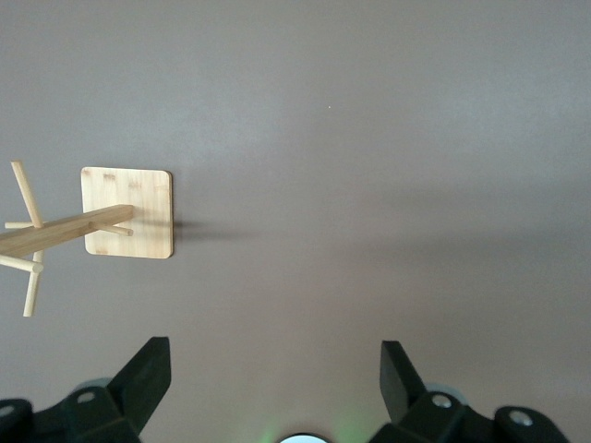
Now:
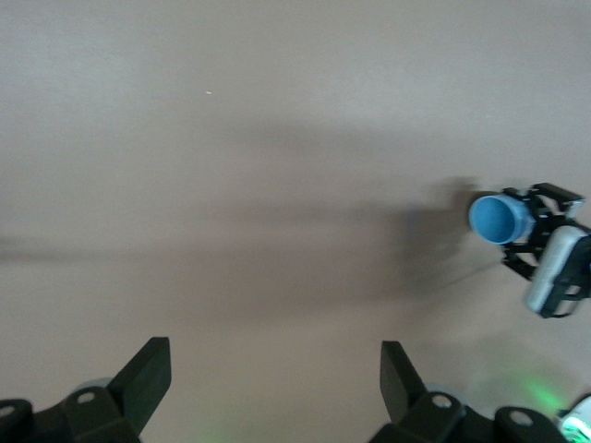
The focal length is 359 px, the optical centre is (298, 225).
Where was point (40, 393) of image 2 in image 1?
[219, 340]
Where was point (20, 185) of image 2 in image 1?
[211, 185]
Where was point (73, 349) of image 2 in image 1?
[240, 306]
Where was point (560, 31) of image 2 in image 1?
out of view
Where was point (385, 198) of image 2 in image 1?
[489, 176]
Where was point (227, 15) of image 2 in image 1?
[338, 49]
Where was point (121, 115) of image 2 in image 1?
[270, 131]
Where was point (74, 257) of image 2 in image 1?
[241, 234]
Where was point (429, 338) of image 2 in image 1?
[563, 322]
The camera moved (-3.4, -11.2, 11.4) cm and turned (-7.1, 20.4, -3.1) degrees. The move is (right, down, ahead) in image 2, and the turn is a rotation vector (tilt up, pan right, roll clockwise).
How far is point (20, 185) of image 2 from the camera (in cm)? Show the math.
Match in image 1: (211, 185)
Lens distortion: small
Without the rotation = (211, 185) rotated by (7.1, -20.4, 3.1) degrees = (55, 118)
Disparity in y = 118 - 185 = -67 px
Pixels from centre = 118 - 225 = -107 px
Depth = (focal length × move down - pixels from centre × move ahead) / disparity = (359 × (-11.2) - (-107) × 11.4) / (-67) = (-4020.8 - (-1219.8)) / (-67) = -2801 / (-67) = 41.8 cm
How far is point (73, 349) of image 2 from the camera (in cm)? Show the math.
Match in image 1: (240, 306)
Lens distortion: small
Without the rotation = (240, 306) rotated by (7.1, -20.4, 3.1) degrees = (93, 260)
Disparity in y = 260 - 349 = -89 px
Pixels from centre = 260 - 225 = 35 px
Depth = (focal length × move down - pixels from centre × move ahead) / disparity = (359 × (-11.2) - 35 × 11.4) / (-89) = (-4020.8 - 399) / (-89) = -4419.8 / (-89) = 49.7 cm
